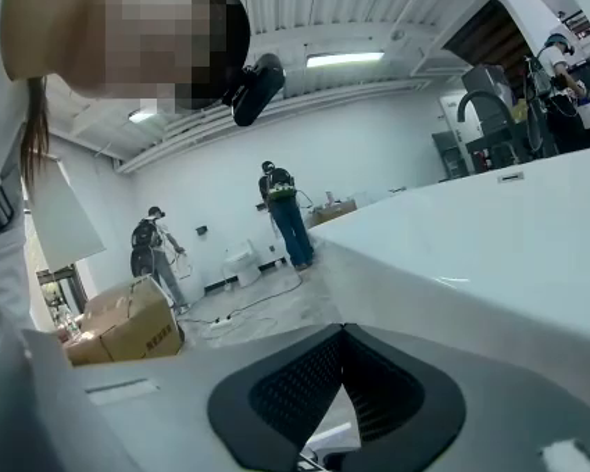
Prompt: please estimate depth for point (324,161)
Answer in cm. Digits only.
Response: 349.9

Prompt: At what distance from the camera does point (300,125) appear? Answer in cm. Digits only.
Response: 347.8

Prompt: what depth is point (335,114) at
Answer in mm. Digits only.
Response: 3453

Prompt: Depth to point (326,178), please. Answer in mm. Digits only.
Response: 3513

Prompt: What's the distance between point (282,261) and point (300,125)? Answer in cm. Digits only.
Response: 238.6

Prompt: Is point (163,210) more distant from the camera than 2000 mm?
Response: yes

